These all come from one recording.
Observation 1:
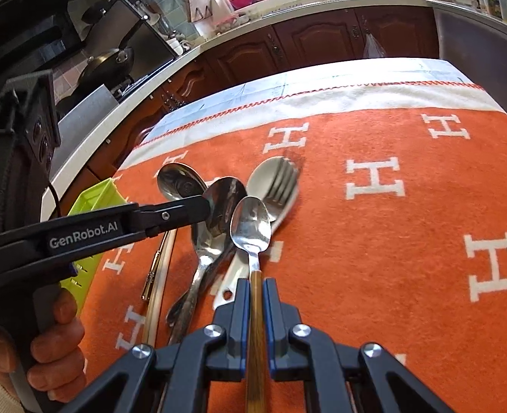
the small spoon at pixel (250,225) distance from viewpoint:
156 millimetres
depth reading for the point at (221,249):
165 millimetres
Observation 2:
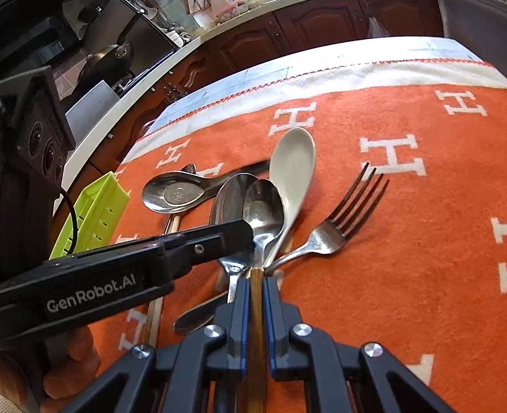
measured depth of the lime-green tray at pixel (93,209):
237 millimetres
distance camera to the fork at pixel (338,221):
133 millimetres
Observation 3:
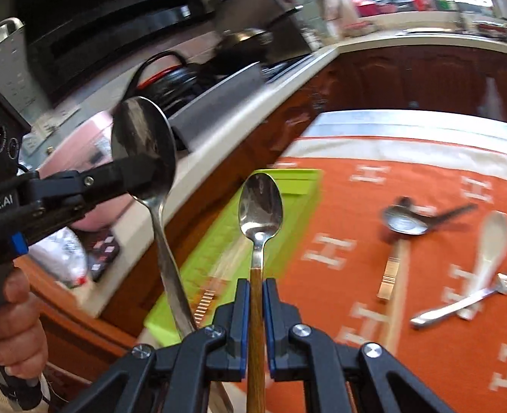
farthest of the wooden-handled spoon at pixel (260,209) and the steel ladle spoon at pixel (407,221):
the steel ladle spoon
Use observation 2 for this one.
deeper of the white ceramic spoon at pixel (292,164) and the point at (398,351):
the white ceramic spoon at pixel (292,164)
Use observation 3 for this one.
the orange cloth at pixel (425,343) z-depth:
139 millimetres
